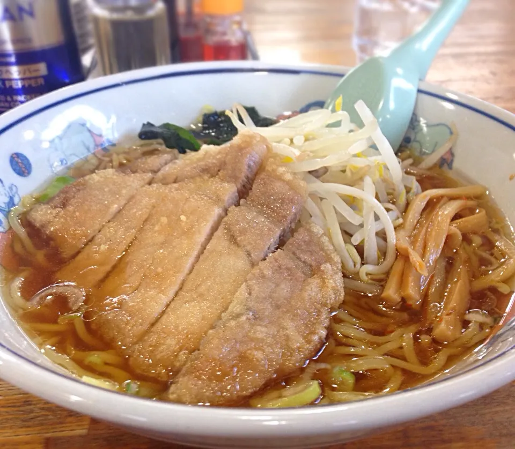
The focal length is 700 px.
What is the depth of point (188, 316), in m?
0.256
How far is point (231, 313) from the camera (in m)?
0.255
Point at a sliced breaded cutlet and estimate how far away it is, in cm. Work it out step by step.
Location: (222, 270)
Edge pixels: (145, 373), (293, 174)
Apparent size = sqrt((293 - 145)^2 + (373 - 174)^2) = 248 px
Physical size ≈ 9.5 cm
Depth = focal length * physical size / apparent size = 700 * 9.5 / 248 = 26.8 cm
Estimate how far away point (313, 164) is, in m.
0.315
